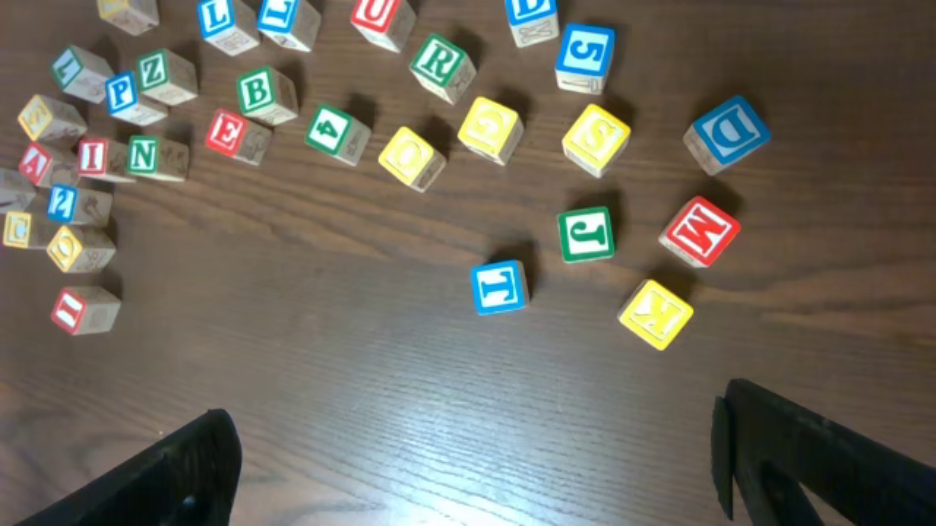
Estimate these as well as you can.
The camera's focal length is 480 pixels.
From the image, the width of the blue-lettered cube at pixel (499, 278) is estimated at 3.4 centimeters.
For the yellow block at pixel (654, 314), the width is 3.1 centimeters.
